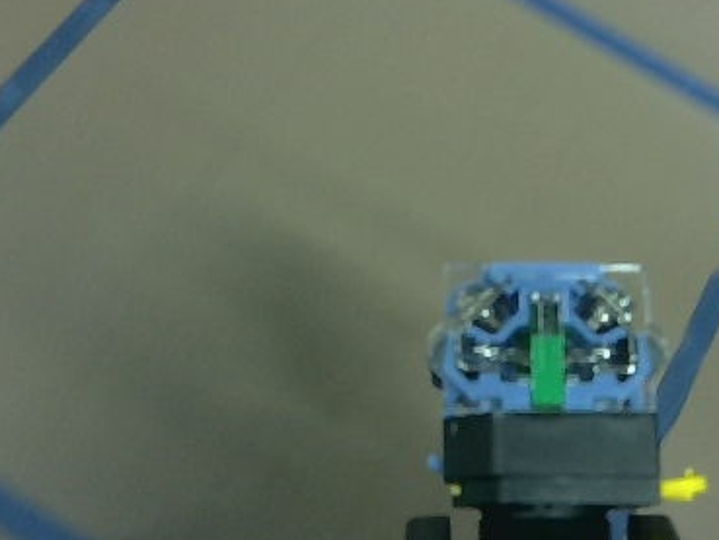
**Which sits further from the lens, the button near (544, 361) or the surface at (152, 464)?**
The surface at (152, 464)

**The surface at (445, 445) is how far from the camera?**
14.8 cm

